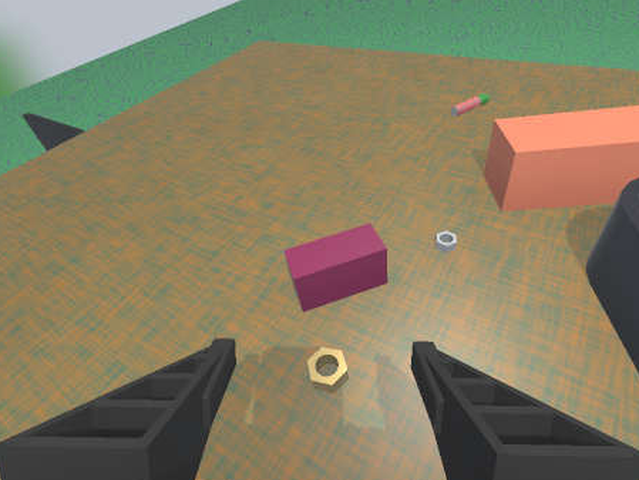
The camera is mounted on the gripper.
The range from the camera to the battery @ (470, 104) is 384 millimetres.
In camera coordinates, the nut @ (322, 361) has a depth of 208 millimetres.
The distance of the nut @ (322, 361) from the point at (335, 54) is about 501 millimetres.
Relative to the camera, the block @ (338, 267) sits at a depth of 221 millimetres.
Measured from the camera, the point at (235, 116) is 457 millimetres away.
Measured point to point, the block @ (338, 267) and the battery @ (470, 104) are 268 millimetres apart.
